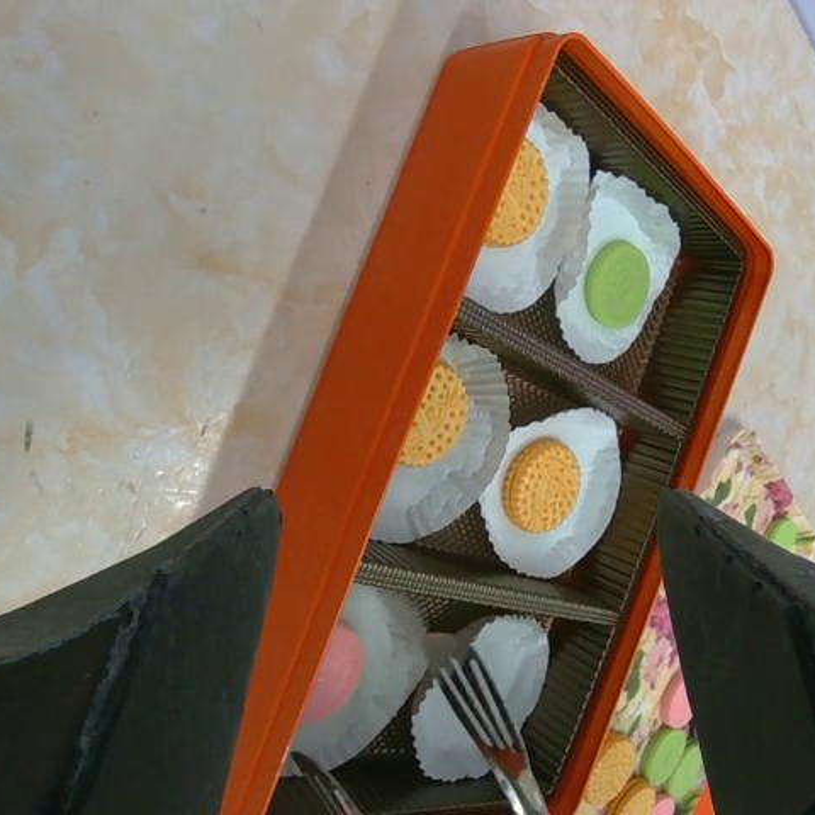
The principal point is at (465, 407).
the fingertips are the origin. camera axes are x right, y down, z forward. where is the green cookie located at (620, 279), in m? (0.081, -0.086, 0.234)
